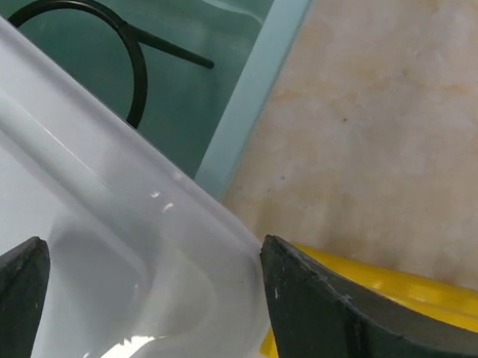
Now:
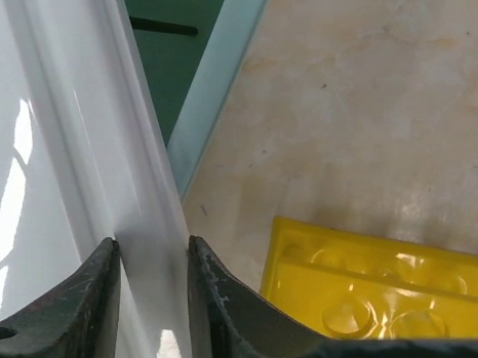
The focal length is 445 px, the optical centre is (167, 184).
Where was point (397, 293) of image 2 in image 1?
moved
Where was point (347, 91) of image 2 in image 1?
[366, 127]
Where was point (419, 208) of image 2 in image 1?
[429, 243]
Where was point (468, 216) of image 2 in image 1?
[476, 254]
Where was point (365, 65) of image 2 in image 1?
[384, 103]
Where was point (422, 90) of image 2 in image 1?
[436, 131]
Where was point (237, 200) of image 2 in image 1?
[253, 223]
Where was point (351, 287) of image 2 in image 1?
hidden
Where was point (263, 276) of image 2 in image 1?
hidden
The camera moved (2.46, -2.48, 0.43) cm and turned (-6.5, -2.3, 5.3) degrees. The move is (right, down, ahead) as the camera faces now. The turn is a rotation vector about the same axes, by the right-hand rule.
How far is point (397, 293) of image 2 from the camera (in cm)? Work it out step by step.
In image 1: it moved, so can't triangulate
Depth by eye ≈ 19.5 cm
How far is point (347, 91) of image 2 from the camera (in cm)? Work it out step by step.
In image 1: (366, 127)
Lens distortion: small
Corrected for the turn = (366, 127) rotated by (6.5, 2.3, -5.3) degrees = (384, 53)
Disparity in y = 53 - 91 = -38 px
Pixels from centre = 53 - 184 = -131 px
Depth = (focal length × move down - pixels from centre × move ahead) / disparity = (445 × (-2.48) - (-131) × 0.43) / (-38) = (-1103.6 - (-56.33)) / (-38) = -1047.27 / (-38) = 27.6 cm
